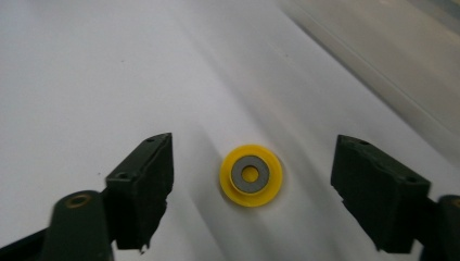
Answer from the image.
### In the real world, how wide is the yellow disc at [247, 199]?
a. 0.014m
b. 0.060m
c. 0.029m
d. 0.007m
c. 0.029m

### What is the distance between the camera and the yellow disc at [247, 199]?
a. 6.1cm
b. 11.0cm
b. 11.0cm

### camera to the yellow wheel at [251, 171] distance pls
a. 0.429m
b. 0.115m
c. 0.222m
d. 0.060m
b. 0.115m

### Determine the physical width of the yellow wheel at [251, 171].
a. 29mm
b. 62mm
a. 29mm

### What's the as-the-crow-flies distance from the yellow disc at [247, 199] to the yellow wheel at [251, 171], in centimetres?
1.3cm

